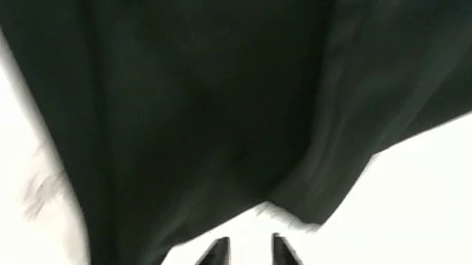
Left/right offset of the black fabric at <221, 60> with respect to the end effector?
10 mm left
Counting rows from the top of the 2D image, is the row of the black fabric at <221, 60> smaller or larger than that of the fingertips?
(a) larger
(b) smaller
(b) smaller
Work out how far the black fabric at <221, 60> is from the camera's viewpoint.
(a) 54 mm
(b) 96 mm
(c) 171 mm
(c) 171 mm
